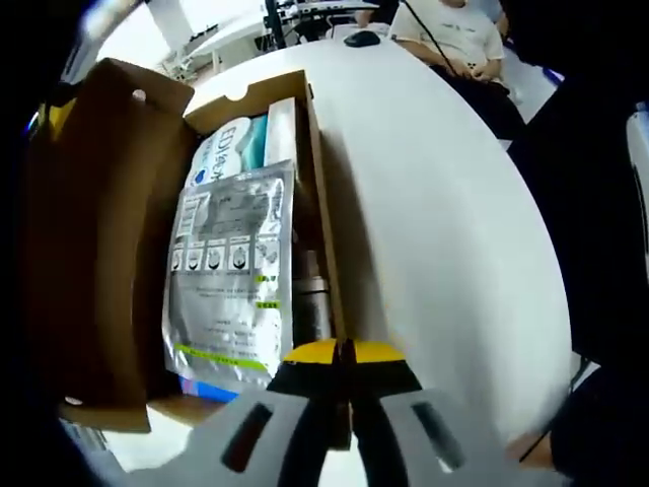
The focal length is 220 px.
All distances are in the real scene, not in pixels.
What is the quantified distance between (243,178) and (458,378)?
253 mm

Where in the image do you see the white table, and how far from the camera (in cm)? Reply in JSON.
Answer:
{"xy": [446, 233], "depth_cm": 18.7}

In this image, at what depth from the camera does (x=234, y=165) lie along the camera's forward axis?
0.527 ft

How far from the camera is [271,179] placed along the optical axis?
0.146 metres

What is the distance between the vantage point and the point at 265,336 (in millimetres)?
112

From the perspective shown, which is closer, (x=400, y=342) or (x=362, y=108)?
(x=400, y=342)

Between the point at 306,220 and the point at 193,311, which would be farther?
the point at 306,220

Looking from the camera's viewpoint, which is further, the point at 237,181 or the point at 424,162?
the point at 424,162

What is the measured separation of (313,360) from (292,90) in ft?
0.787

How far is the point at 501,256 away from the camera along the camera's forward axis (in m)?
0.171

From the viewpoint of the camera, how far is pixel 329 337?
14.3cm

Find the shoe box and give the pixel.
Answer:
[327, 255]

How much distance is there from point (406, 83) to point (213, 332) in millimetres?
417

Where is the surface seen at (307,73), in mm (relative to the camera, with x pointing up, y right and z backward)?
(334, -61, -315)

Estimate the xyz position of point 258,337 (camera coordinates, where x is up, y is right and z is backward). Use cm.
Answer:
(-5.5, -4.8, -11.2)

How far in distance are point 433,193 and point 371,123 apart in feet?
0.414

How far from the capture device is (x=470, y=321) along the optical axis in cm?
15.8

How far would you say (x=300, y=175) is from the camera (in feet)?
0.493

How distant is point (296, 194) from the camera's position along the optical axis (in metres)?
0.150
